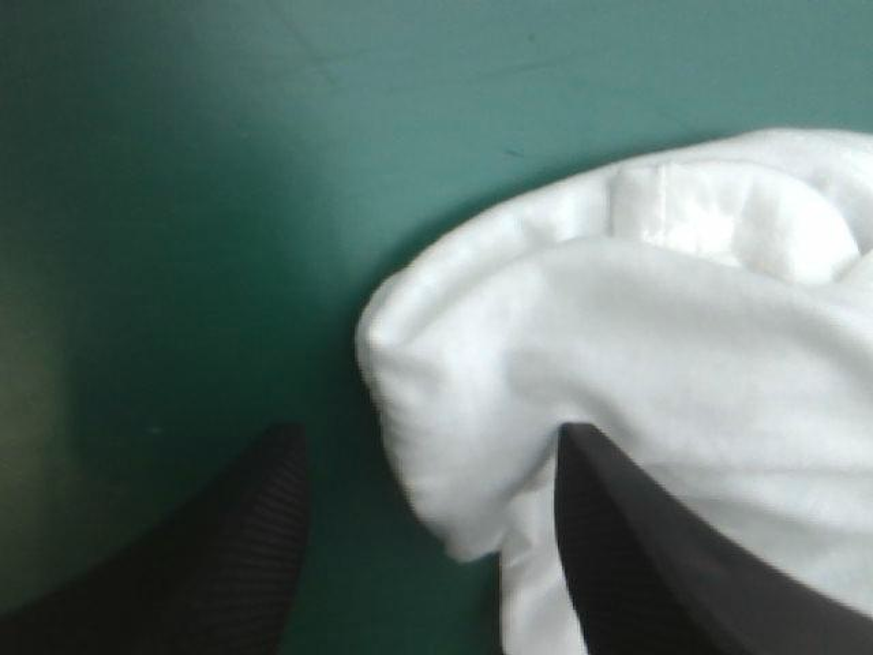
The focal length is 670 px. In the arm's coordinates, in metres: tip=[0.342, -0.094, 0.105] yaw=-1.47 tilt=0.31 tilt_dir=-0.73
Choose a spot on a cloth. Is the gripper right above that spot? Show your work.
Cloth: pixel (674, 299)
Where the gripper would land: (428, 452)
Error right in the picture ≈ 0.048 m
Error up in the picture ≈ 0.027 m
Picture right, in the arm's axes = (cos(yaw), sin(yaw)) = (cos(-1.47), sin(-1.47)) = (0.101, -0.995)
Picture up, in the arm's axes = (-sin(yaw), cos(yaw)) = (0.995, 0.101)
Move = error right · picture right + error up · picture up = 0.048 · (0.101, -0.995) + 0.027 · (0.995, 0.101) = (0.032, -0.045) m
Goal = tip + move = (0.342, -0.094) + (0.032, -0.045) = (0.374, -0.139) m
Distance to move = √(0.032² + (-0.045)²) = 0.055 m
Lined up (within 0.02 m)? 0.055 ≥ 0.02, so no
